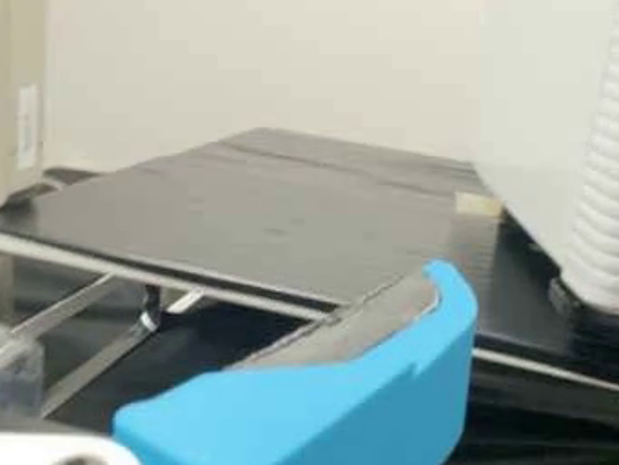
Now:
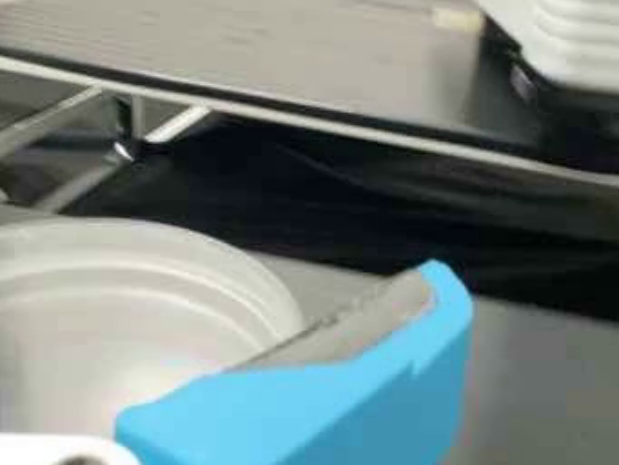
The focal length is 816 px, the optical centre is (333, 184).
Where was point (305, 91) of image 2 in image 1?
[347, 292]
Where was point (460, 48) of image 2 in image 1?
[480, 235]
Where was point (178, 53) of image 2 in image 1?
[224, 247]
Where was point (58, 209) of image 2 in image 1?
[81, 388]
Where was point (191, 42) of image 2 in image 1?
[234, 234]
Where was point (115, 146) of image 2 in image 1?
[141, 317]
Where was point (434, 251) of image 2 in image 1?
hidden
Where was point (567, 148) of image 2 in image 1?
[602, 359]
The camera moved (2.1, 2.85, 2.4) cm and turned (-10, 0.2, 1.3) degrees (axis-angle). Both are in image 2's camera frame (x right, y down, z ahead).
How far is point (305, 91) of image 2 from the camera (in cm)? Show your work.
In image 1: (347, 292)
Lens distortion: small
Without the rotation = (347, 292) rotated by (10, -0.2, -1.3) degrees = (345, 149)
Disparity in y = 149 - 91 = 58 px
Pixels from centre = 149 - 184 = -35 px
Depth = (focal length * move down - pixels from centre * move ahead) / disparity = (816 * 2.85 - (-35) * 2.4) / 58 = (2325.6 - (-84)) / 58 = 2409.6 / 58 = 41.5 cm
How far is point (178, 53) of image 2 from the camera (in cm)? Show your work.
In image 1: (224, 247)
Lens distortion: small
Without the rotation = (224, 247) rotated by (10, -0.2, -1.3) degrees = (221, 107)
Disparity in y = 107 - 53 = 54 px
Pixels from centre = 107 - 184 = -77 px
Depth = (focal length * move down - pixels from centre * move ahead) / disparity = (816 * 2.85 - (-77) * 2.4) / 54 = (2325.6 - (-184.8)) / 54 = 2510.4 / 54 = 46.5 cm
